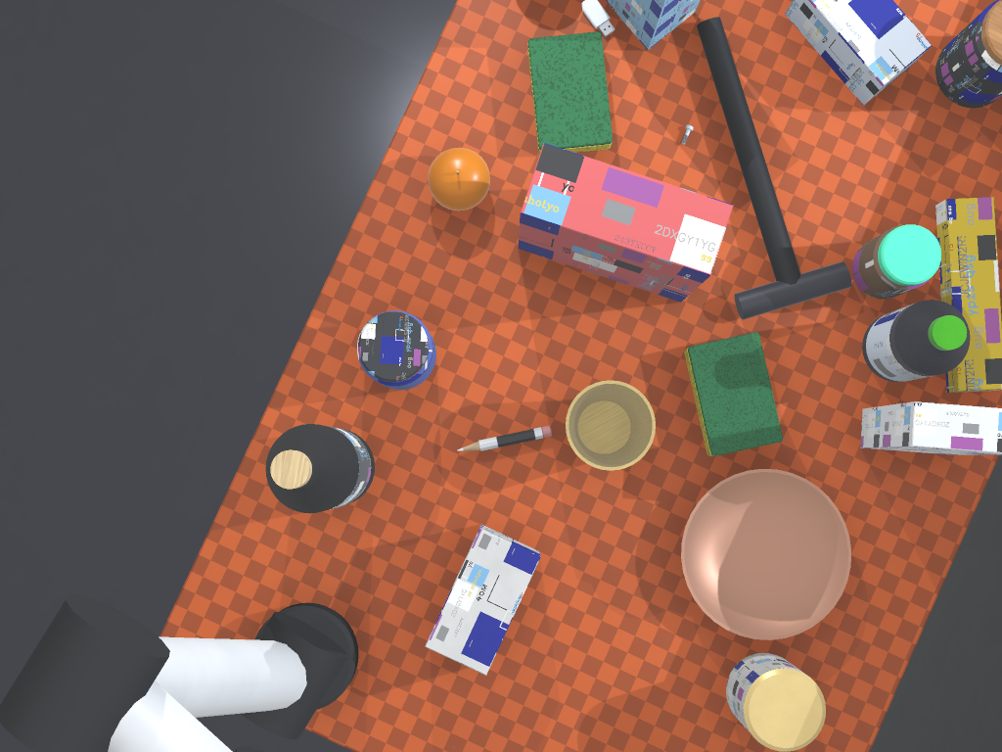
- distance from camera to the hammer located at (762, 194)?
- Approximately 1.39 m
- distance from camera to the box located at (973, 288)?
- Approximately 1.37 m
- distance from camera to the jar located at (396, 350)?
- Approximately 1.30 m
